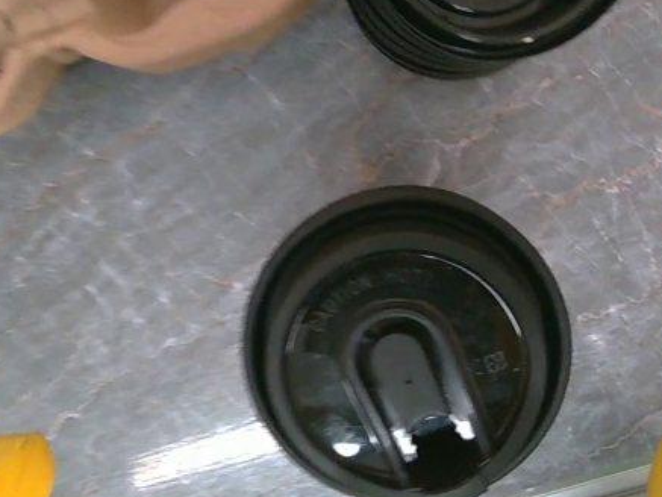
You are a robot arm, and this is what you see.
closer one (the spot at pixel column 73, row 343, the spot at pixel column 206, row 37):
The spot at pixel column 206, row 37
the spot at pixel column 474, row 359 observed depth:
146 mm
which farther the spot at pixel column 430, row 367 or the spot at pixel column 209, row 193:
The spot at pixel column 209, row 193
